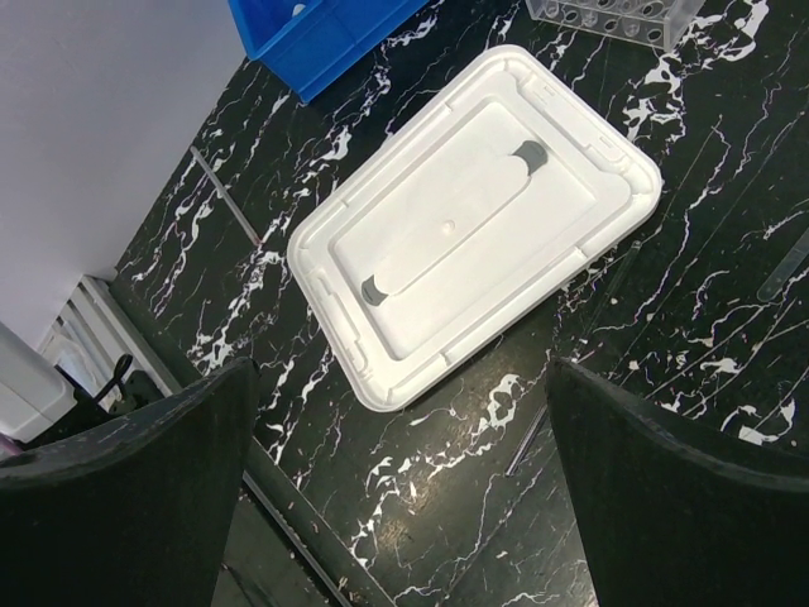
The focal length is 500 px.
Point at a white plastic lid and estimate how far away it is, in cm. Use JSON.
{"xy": [507, 186], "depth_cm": 41.9}
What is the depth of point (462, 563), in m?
0.369
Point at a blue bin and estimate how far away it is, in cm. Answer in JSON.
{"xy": [310, 47], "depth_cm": 50.2}
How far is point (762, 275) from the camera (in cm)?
32.4
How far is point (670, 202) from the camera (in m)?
0.361
